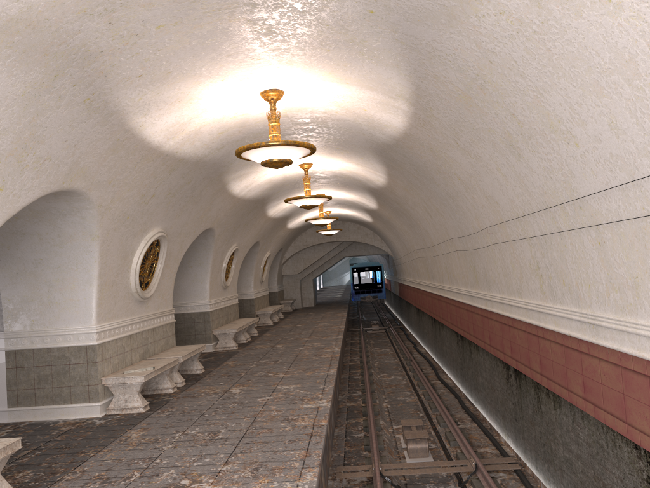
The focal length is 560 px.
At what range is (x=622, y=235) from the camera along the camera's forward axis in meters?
4.01

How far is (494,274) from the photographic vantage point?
7.97m

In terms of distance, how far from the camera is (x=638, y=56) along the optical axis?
291 cm

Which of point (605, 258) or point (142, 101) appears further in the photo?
point (142, 101)

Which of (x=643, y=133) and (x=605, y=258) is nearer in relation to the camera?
(x=643, y=133)

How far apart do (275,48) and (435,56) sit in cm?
171

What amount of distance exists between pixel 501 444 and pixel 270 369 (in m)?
4.24

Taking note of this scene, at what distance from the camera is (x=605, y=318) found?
14.9 feet

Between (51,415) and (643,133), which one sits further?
(51,415)

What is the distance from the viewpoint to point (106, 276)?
7.96 m

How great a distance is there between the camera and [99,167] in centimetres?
646

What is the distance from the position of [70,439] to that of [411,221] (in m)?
9.41

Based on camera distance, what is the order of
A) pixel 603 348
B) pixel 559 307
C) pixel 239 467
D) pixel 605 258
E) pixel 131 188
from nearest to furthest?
1. pixel 605 258
2. pixel 603 348
3. pixel 239 467
4. pixel 559 307
5. pixel 131 188

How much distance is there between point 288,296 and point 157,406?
19.8 meters

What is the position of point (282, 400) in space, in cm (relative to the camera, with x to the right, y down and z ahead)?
(-59, 217, 781)

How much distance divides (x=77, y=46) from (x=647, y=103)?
411cm

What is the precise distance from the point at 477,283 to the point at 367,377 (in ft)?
15.9

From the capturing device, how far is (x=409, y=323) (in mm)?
23400

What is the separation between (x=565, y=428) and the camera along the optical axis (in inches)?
236

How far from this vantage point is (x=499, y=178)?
19.8 ft

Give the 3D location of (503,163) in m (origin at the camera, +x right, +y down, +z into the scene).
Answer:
(1.80, -0.81, 5.68)

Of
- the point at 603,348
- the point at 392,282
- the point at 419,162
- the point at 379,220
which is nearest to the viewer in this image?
the point at 603,348

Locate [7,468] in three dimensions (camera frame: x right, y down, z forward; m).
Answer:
(-3.19, 2.25, 5.65)
